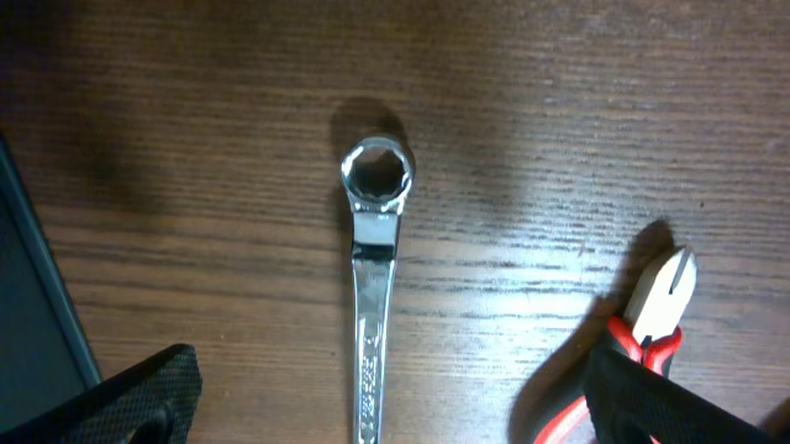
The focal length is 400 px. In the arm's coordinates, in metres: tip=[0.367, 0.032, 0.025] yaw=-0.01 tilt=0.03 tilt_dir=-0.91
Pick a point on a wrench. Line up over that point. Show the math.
Wrench: at (377, 167)
Where the gripper would land: (389, 306)
Gap right in the picture ≈ -0.003 m
Gap up in the picture ≈ 0.039 m
Picture right, in the arm's axes = (cos(yaw), sin(yaw)) = (cos(-0.01), sin(-0.01)) = (1.000, -0.010)
Picture up, in the arm's axes = (-sin(yaw), cos(yaw)) = (0.010, 1.000)
Move = gap right × picture right + gap up × picture up = -0.003 × (1.000, -0.010) + 0.039 × (0.010, 1.000) = (-0.003, 0.039) m
New position = tip + move = (0.367, 0.032) + (-0.003, 0.039) = (0.364, 0.071) m
Distance to move = √((-0.003)² + 0.039²) = 0.039 m
Lined up already (within 0.02 m)? 0.039 ≥ 0.02, so no
